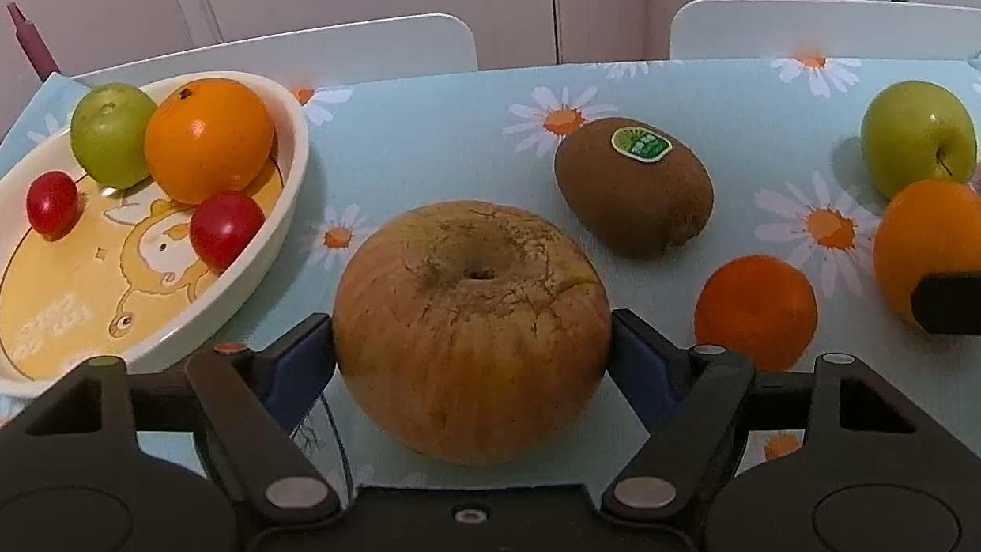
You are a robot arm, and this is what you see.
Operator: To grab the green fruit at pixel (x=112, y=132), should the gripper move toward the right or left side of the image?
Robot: Left.
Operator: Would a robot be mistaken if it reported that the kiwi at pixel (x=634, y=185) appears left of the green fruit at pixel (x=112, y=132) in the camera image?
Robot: Yes.
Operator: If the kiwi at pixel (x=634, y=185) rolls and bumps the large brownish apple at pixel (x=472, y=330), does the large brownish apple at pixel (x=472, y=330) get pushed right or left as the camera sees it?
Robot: Left.
